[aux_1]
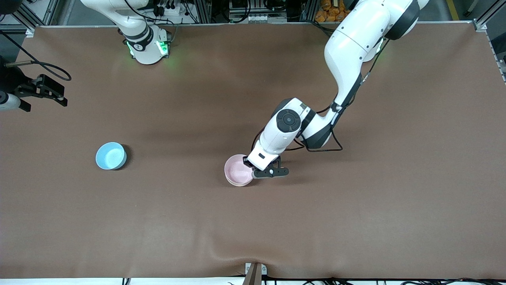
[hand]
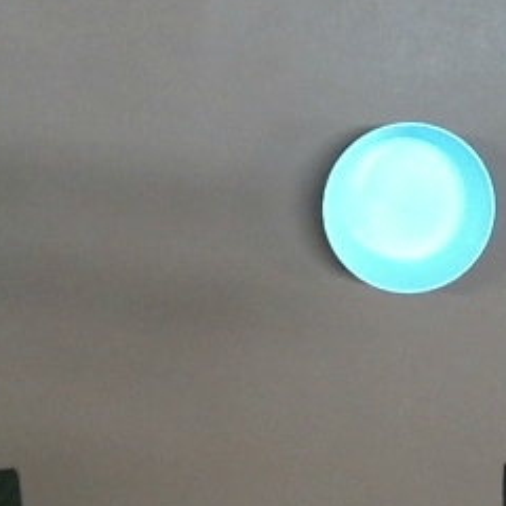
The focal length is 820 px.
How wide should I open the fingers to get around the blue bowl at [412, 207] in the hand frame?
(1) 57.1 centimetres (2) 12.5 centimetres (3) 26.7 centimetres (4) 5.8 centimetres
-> (2)
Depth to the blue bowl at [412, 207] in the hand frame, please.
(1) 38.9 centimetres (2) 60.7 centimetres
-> (2)
